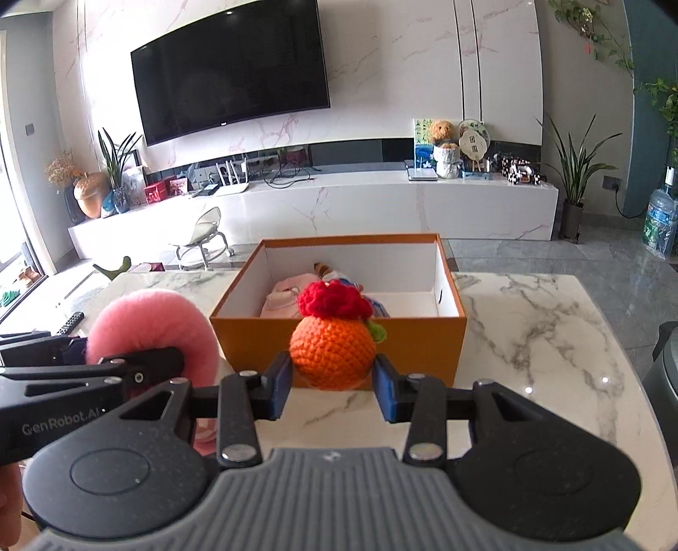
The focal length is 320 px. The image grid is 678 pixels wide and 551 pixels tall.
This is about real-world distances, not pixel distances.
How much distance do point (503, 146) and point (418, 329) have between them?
5.423 feet

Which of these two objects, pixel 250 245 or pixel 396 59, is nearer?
pixel 396 59

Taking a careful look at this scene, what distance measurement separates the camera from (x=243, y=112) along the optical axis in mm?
1480

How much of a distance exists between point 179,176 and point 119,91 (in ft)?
2.749

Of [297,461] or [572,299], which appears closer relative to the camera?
[297,461]

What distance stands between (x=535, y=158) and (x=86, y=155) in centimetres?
319.1

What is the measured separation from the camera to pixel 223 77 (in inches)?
53.90

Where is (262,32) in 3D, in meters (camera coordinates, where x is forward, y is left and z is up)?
(1.203, 0.366, 1.285)

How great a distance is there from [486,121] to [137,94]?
2.073m

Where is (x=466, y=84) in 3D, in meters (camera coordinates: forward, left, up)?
(1.313, -0.694, 1.054)

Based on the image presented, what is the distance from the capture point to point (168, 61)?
4.297ft

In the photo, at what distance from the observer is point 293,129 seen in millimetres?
1613

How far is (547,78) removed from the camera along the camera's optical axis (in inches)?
46.66

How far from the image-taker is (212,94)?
4.691 feet

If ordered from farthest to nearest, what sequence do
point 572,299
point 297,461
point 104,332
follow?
1. point 572,299
2. point 104,332
3. point 297,461

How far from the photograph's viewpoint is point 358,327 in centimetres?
12.3

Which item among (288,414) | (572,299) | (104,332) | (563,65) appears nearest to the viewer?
(104,332)

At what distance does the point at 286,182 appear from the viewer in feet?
5.461

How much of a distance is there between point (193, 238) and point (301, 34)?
116.2 centimetres

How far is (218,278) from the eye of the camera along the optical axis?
67.0 cm

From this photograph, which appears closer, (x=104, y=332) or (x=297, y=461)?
(x=297, y=461)

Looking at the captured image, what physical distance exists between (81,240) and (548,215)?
3.218 metres

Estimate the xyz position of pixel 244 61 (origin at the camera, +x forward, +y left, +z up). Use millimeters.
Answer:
(1308, 467, 1166)
